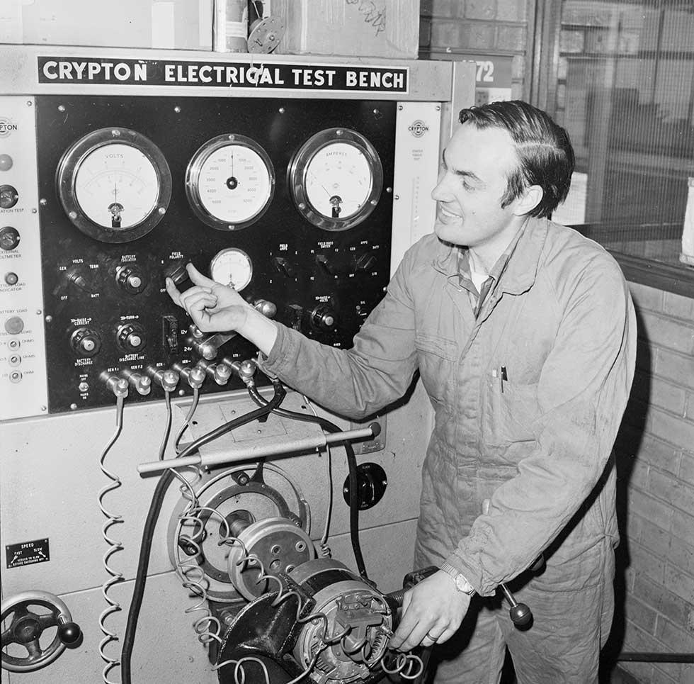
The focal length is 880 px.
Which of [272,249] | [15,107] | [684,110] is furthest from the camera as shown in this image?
[684,110]

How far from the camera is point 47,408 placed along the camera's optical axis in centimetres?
171

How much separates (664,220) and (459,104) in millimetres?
1049

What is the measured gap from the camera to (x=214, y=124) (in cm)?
175

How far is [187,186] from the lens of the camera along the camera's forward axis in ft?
5.75

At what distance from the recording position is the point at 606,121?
2.99 meters

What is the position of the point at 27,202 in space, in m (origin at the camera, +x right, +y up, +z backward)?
(-0.59, 0.26, -1.61)

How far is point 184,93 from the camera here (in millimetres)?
1690

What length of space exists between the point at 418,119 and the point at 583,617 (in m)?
1.19

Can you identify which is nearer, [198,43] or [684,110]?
[198,43]

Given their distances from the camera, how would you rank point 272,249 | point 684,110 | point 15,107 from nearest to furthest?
1. point 15,107
2. point 272,249
3. point 684,110

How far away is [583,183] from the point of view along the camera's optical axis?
310 cm

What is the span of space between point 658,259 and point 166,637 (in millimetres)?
1844

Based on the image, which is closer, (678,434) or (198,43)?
(198,43)

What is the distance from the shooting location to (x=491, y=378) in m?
1.86

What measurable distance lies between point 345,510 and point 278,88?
0.99 m

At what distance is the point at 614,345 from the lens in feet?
5.65

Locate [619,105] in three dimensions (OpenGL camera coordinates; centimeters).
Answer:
(91, 79, -292)

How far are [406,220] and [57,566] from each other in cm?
107

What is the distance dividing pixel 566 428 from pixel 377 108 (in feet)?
2.66

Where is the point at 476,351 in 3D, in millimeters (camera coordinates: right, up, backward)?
(278, -20, -1874)

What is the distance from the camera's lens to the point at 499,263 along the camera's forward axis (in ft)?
6.15

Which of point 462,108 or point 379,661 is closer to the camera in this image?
point 379,661
